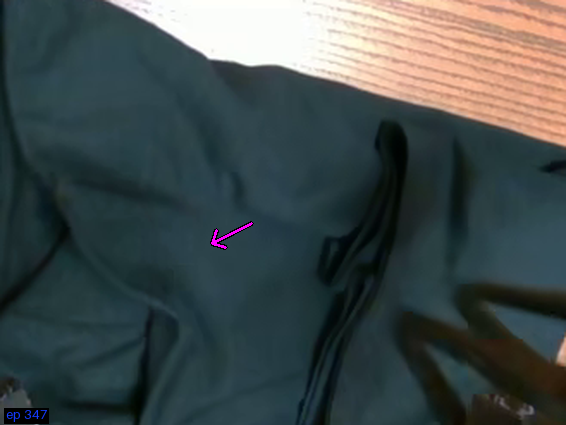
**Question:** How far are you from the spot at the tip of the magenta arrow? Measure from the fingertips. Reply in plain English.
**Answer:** Close to 21.1 cm.

